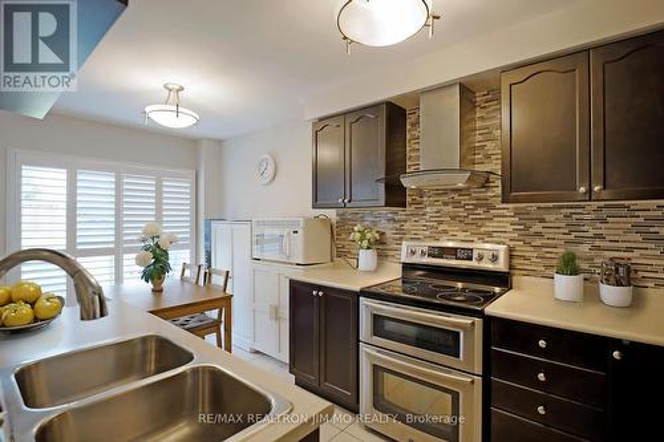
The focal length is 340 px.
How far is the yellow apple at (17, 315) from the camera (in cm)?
128.0
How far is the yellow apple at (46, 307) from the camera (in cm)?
135.4
